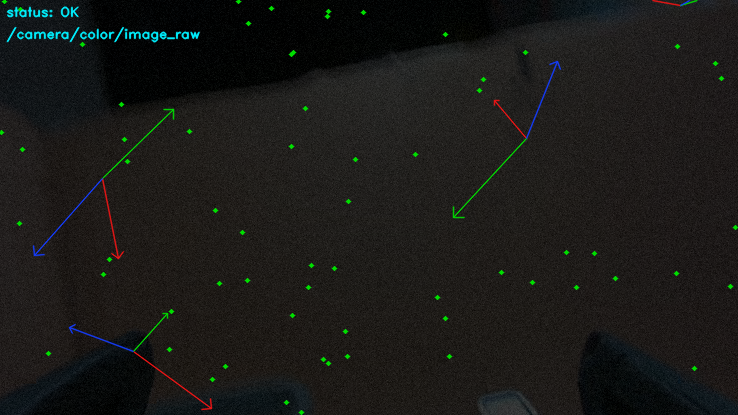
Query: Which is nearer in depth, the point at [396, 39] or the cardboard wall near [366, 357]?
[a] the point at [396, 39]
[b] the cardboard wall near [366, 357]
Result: b
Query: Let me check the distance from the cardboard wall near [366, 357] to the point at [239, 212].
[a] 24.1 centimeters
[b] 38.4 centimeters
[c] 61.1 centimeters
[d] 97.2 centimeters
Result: b
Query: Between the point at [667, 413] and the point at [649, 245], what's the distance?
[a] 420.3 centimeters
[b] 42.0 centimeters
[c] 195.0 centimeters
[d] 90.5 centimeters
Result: d
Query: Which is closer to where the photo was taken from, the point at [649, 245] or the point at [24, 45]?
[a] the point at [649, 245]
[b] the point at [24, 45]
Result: a
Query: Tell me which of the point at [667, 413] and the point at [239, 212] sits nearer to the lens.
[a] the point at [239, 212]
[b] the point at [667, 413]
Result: b
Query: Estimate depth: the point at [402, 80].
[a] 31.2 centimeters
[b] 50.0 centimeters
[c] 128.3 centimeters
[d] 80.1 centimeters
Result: d
